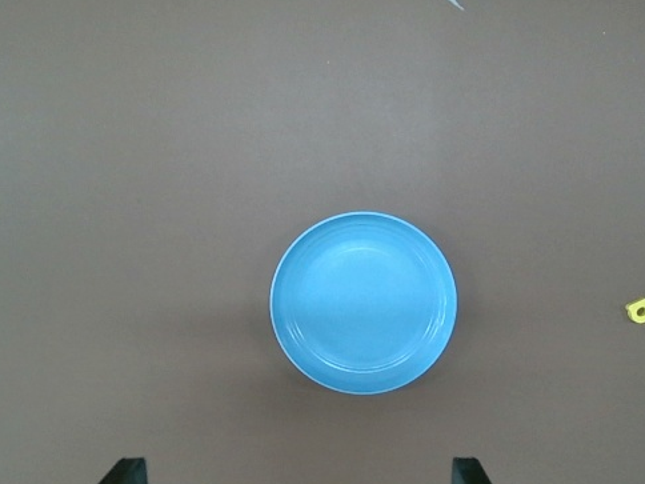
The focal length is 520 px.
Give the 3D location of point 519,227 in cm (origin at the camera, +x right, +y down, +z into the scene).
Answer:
(21.3, -1.6, 55.6)

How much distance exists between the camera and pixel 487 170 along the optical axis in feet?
1.81

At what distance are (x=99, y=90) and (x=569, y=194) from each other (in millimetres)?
516

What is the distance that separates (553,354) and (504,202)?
179 mm

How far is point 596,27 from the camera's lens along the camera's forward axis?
0.54 metres

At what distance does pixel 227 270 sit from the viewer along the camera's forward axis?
0.57 meters

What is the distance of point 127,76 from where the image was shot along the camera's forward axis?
0.56 metres

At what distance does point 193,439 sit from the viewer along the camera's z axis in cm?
58.8

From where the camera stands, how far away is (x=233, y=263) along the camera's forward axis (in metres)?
0.57

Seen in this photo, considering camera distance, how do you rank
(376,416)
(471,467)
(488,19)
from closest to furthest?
(471,467)
(488,19)
(376,416)

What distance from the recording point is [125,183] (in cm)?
57.0

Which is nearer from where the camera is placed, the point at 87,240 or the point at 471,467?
the point at 471,467

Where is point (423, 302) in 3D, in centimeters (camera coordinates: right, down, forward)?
(10.9, 6.5, 55.6)

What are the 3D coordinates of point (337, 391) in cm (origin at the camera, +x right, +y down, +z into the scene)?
(1.7, 16.7, 56.8)

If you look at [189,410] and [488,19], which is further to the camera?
[189,410]

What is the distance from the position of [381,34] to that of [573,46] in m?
0.20

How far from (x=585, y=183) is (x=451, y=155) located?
5.82 inches

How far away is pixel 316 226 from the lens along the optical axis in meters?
0.54

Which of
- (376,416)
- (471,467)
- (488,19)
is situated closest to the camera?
(471,467)

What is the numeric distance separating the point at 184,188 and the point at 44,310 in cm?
21.4

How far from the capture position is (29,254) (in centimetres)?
58.1

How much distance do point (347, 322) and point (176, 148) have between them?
10.35 inches

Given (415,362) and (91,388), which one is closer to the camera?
(415,362)
